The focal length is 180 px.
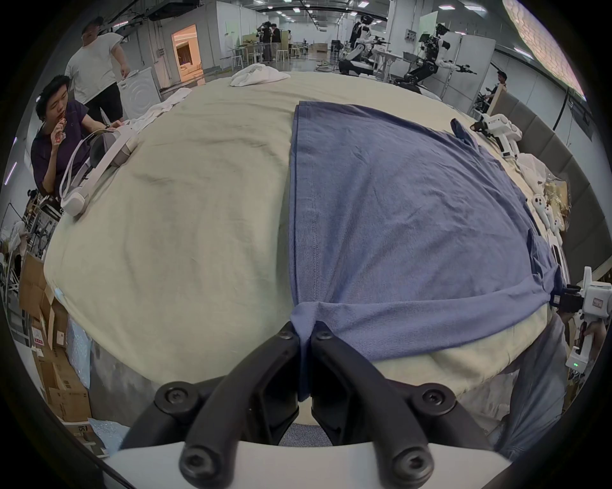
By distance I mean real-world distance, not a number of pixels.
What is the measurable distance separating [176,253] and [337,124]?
0.326 meters

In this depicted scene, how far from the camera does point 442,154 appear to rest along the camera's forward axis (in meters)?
0.274

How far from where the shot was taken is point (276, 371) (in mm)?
63

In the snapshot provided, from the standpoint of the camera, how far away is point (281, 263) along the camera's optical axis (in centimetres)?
15.7

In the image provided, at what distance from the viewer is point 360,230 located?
0.173m

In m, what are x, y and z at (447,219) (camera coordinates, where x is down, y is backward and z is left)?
(-0.034, -0.189, -0.184)

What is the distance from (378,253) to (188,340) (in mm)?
189

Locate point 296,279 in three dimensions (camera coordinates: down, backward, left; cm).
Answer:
(2.9, -14.9, 0.8)

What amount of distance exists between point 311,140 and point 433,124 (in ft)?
1.382

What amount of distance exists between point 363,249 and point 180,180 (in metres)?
0.256

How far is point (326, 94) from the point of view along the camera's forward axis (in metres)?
0.389

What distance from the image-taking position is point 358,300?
0.141 m

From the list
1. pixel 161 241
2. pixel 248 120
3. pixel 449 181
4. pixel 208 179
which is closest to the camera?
pixel 161 241

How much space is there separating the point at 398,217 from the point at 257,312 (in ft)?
0.560

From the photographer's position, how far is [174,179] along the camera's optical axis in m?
0.210

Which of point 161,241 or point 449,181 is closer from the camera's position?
point 161,241

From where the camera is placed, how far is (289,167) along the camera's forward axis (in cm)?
21.5

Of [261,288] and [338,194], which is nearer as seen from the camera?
[261,288]

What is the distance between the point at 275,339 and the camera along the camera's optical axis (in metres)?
0.084

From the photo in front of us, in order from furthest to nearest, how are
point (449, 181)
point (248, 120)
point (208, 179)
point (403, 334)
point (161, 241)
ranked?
point (248, 120) → point (449, 181) → point (208, 179) → point (161, 241) → point (403, 334)

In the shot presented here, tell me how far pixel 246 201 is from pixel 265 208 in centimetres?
2.5

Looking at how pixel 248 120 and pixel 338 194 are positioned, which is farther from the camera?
pixel 248 120

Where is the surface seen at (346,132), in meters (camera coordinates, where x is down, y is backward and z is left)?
(-0.194, -0.267, -0.068)
